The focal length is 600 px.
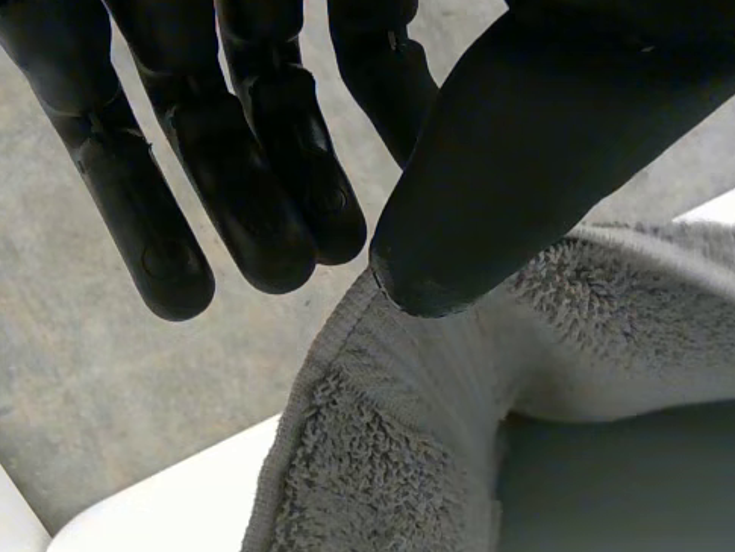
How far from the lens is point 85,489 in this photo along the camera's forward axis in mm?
621

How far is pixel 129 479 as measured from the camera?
631 mm

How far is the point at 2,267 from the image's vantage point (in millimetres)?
567

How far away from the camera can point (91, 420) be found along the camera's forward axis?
2.006ft

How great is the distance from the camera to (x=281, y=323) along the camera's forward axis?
0.643 metres

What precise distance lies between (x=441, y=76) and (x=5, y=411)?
57.3 cm

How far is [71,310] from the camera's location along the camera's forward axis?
589 millimetres

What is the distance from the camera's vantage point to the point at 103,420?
61.5 cm

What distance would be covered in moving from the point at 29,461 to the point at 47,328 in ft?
0.482

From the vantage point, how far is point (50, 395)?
0.597m

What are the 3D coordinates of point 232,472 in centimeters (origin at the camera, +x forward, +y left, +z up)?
(56.5, 13.1, -19.1)

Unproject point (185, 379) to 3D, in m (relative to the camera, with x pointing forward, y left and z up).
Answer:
(0.629, 0.196, -0.112)

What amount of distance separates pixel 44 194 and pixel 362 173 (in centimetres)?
31.7

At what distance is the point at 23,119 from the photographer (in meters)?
0.552

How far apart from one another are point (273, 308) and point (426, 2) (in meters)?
0.356

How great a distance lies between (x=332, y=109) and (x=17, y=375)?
42.2 centimetres

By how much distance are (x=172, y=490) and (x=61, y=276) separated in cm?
24.1

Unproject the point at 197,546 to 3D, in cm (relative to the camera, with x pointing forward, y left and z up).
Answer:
(46.9, 13.8, -22.0)
